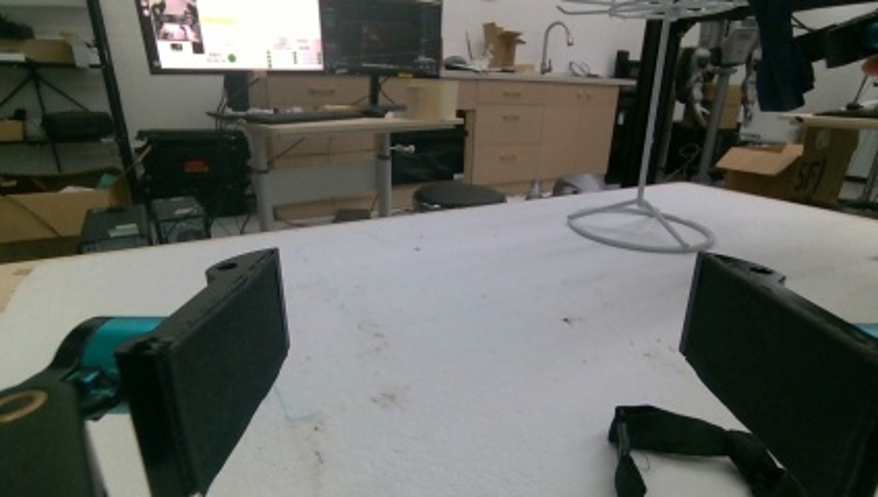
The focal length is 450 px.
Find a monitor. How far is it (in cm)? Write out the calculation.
Position in the image: (212, 36)
Opposite edges: (143, 37), (319, 37)
Size in the image = 319 - 143 = 176 px
Actual size ≈ 58.4 cm
Depth = focal length × actual size / size in the image = 450 × 58.4 / 176 = 149.3 cm
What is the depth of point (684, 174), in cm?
350.7
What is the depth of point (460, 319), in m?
0.274
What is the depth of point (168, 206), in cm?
164.7
